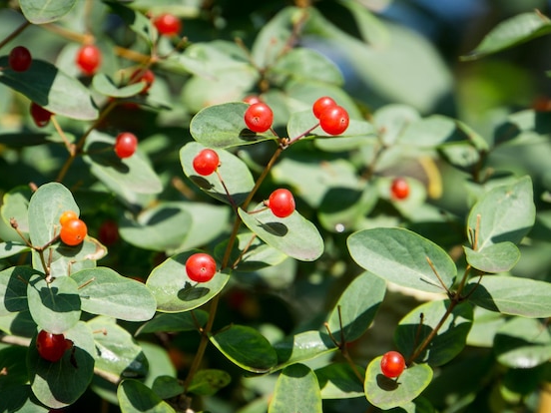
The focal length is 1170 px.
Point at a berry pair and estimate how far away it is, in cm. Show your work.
Pixel: (330, 116)
Opposite edges: (316, 100), (343, 131)
Size in pixels = sqrt((343 - 316)^2 + (131 - 100)^2) = 41 px
True size ≈ 1.1 cm
Distance from the camera = focal length * true size / size in pixels = 1170 * 1.1 / 41 = 31.4 cm
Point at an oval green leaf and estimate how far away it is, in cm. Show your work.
Pixel: (403, 258)
Opposite edges: (347, 238), (454, 276)
Size in pixels = sqrt((454 - 347)^2 + (276 - 238)^2) = 114 px
True size ≈ 3.0 cm
Distance from the camera = focal length * true size / size in pixels = 1170 * 3.0 / 114 = 30.8 cm
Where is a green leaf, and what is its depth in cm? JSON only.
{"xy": [47, 88], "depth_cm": 34.5}
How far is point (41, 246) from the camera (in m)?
0.301
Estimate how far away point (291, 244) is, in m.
0.299
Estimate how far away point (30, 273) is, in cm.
30.0
